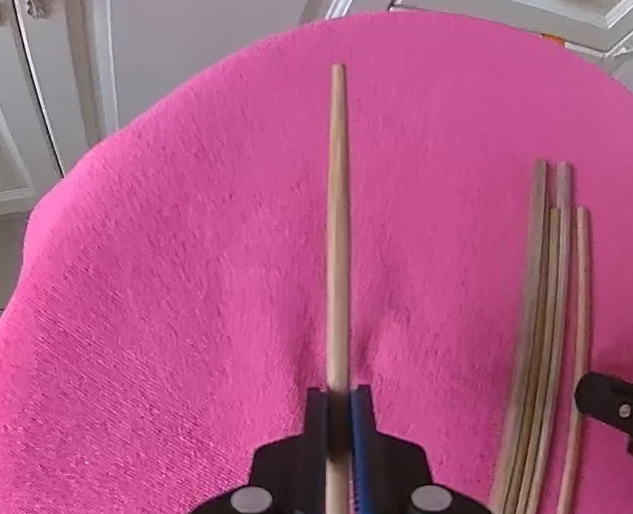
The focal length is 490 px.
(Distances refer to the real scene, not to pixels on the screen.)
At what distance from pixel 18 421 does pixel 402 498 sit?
131 mm

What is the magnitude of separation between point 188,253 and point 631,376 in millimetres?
228

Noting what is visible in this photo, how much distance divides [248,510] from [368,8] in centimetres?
55.3

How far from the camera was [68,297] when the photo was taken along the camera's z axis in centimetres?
15.6

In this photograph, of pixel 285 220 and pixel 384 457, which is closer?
pixel 384 457

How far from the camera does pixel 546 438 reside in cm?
18.7

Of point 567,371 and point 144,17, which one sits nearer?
point 567,371

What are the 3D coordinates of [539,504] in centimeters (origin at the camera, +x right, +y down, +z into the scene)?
(9.7, 10.7, 17.9)

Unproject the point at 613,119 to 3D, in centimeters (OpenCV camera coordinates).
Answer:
(20.5, -9.8, 28.8)

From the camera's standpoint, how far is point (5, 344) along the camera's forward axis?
0.145 m

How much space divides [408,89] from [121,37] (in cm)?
38.1

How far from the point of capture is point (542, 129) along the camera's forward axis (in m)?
0.255

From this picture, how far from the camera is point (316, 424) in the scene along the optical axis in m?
0.100

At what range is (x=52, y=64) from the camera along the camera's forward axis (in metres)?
0.465

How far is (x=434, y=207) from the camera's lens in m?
0.211

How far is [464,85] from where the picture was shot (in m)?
0.246

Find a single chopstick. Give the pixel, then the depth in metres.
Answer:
[336, 223], 0.135 metres

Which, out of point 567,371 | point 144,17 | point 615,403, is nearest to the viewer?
point 615,403
